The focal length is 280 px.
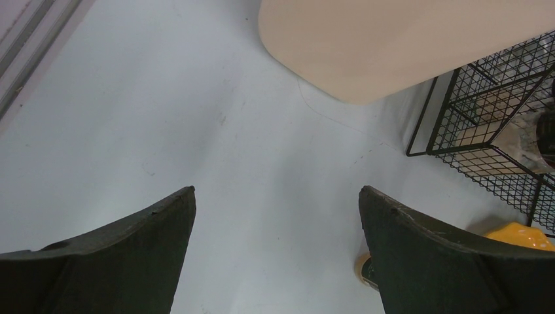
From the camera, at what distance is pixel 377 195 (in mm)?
126

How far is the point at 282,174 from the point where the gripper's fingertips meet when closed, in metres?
0.179

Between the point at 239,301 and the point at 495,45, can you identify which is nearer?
the point at 495,45

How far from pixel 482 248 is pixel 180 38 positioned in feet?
1.084

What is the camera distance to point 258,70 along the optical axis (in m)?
0.334

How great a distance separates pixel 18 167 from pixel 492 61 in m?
0.611

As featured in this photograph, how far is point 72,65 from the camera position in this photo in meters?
0.279

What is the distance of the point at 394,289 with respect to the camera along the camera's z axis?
0.340 ft

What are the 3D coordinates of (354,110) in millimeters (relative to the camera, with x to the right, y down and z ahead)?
(97, -61, 365)

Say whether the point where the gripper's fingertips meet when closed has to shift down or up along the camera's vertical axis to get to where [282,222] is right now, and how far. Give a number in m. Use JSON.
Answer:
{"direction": "down", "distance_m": 0.055}

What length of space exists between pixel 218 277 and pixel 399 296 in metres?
0.237

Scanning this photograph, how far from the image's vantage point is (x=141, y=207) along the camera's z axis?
283mm

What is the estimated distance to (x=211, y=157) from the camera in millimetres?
307

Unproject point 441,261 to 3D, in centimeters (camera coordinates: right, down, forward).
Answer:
(4.3, 2.8, 7.4)

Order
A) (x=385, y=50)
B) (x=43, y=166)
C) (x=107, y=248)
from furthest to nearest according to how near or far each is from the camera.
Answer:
(x=43, y=166) > (x=385, y=50) > (x=107, y=248)

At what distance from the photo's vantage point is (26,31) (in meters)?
0.279

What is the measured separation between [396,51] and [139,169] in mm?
264

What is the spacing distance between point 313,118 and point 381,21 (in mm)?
156

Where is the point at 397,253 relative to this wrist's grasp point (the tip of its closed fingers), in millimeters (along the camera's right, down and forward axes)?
(44, 16, -48)

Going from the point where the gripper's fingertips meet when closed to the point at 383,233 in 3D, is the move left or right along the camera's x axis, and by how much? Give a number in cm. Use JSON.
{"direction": "right", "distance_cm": 4.4}

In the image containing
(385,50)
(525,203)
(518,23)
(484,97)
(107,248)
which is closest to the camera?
(107,248)

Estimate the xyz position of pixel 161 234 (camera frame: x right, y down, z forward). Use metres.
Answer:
(-0.045, 0.029, 0.107)

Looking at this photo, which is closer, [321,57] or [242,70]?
[321,57]

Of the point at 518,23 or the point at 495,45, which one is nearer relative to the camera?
the point at 518,23

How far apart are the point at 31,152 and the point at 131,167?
0.087 metres

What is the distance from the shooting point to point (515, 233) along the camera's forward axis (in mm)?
394

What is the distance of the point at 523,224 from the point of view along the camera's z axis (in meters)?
0.429
